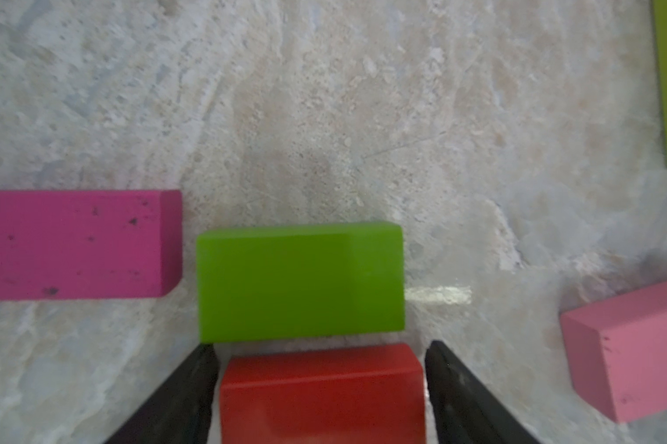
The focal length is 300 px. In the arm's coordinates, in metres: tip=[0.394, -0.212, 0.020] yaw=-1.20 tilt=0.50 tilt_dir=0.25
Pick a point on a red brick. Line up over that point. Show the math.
Red brick: at (321, 394)
Going straight down, the gripper lands at: (323, 352)
Offset right in the picture ≈ -0.002 m
Offset up in the picture ≈ -0.007 m
Picture right, in the arm's axes = (cos(yaw), sin(yaw)) = (cos(-1.20), sin(-1.20)) = (0.362, -0.932)
Picture up, in the arm's axes = (-sin(yaw), cos(yaw)) = (0.932, 0.362)
Move = offset right · picture right + offset up · picture up = -0.002 · (0.362, -0.932) + (-0.007) · (0.932, 0.362) = (-0.007, -0.001) m
New position = tip + move = (0.394, -0.212) + (-0.007, -0.001) = (0.387, -0.213) m
Distance to move = √((-0.007)² + (-0.001)²) = 0.007 m
Lined up already (within 0.02 m)? 0.007 < 0.02, so yes
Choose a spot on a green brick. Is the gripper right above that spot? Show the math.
Green brick: at (300, 282)
Going straight down, the gripper lands at: (323, 352)
Offset right in the picture ≈ -0.008 m
Offset up in the picture ≈ 0.024 m
Picture right, in the arm's axes = (cos(yaw), sin(yaw)) = (cos(-1.20), sin(-1.20)) = (0.362, -0.932)
Picture up, in the arm's axes = (-sin(yaw), cos(yaw)) = (0.932, 0.362)
Move = offset right · picture right + offset up · picture up = -0.008 · (0.362, -0.932) + 0.024 · (0.932, 0.362) = (0.019, 0.016) m
New position = tip + move = (0.394, -0.212) + (0.019, 0.016) = (0.413, -0.196) m
Distance to move = √(0.019² + 0.016²) = 0.025 m
Lined up (within 0.02 m)? 0.025 ≥ 0.02, so no
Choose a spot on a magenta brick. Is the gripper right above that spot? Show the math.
Magenta brick: at (49, 245)
Going straight down, the gripper lands at: (323, 352)
Offset right in the picture ≈ -0.076 m
Offset up in the picture ≈ 0.035 m
Picture right, in the arm's axes = (cos(yaw), sin(yaw)) = (cos(-1.20), sin(-1.20)) = (0.362, -0.932)
Picture up, in the arm's axes = (-sin(yaw), cos(yaw)) = (0.932, 0.362)
Move = offset right · picture right + offset up · picture up = -0.076 · (0.362, -0.932) + 0.035 · (0.932, 0.362) = (0.005, 0.084) m
New position = tip + move = (0.394, -0.212) + (0.005, 0.084) = (0.399, -0.128) m
Distance to move = √(0.005² + 0.084²) = 0.084 m
Lined up (within 0.02 m)? 0.084 ≥ 0.02, so no
